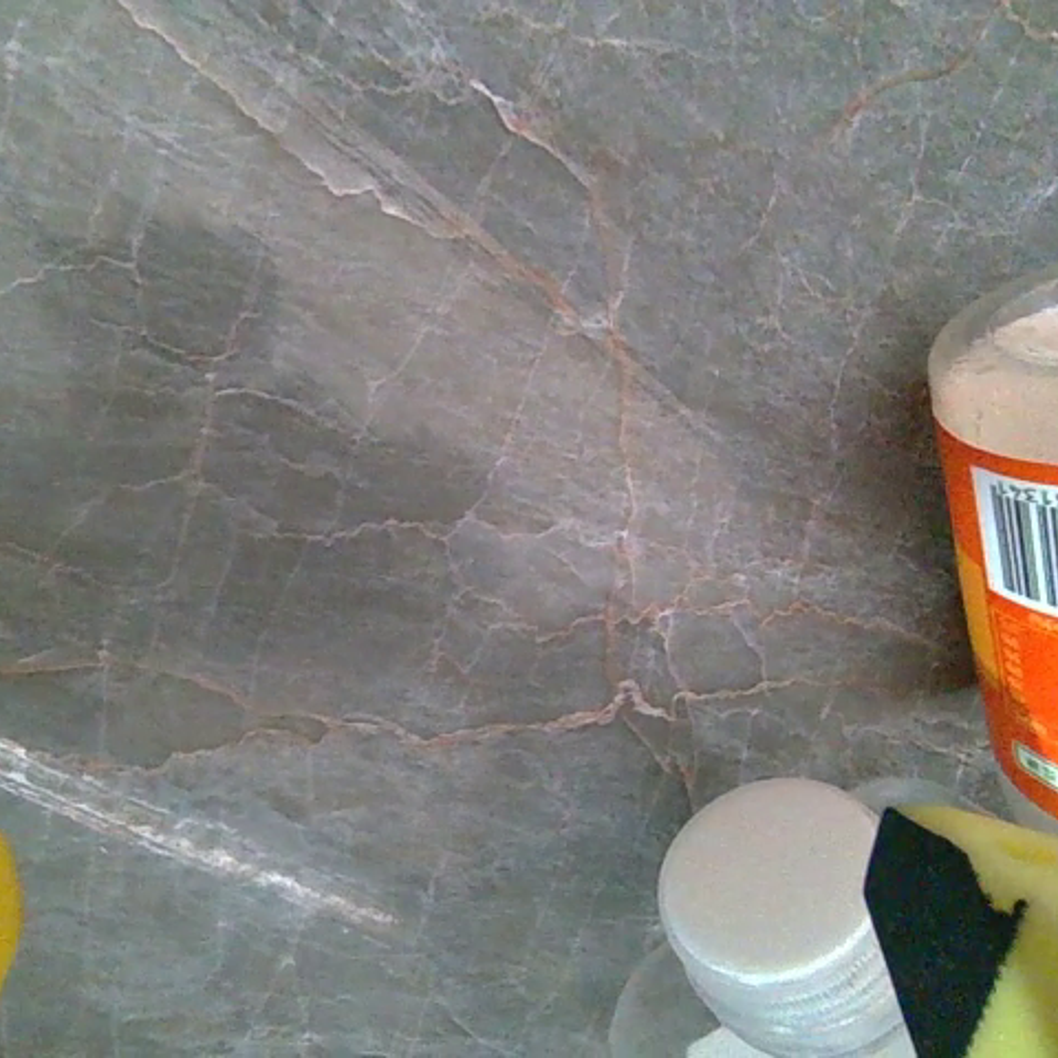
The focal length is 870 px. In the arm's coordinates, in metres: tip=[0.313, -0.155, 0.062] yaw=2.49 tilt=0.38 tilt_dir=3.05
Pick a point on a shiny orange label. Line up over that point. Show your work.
Shiny orange label: pixel (1048, 538)
Where the gripper would land: (340, 673)
Gap right in the picture: about 0.095 m
Gap up in the picture: about 0.024 m
Picture right, in the arm's axes = (cos(yaw), sin(yaw)) = (cos(2.49), sin(2.49)) = (-0.795, 0.606)
Picture up, in the arm's axes = (-sin(yaw), cos(yaw)) = (-0.606, -0.795)
Move = gap right * picture right + gap up * picture up = 0.095 * (-0.795, 0.606) + 0.024 * (-0.606, -0.795) = (-0.090, 0.038) m
New position = tip + move = (0.313, -0.155) + (-0.090, 0.038) = (0.223, -0.117) m
Distance to move = sqrt((-0.090)^2 + 0.038^2) = 0.098 m
Lined up to begin with (within 0.02 m)? 0.098 >= 0.02, so no
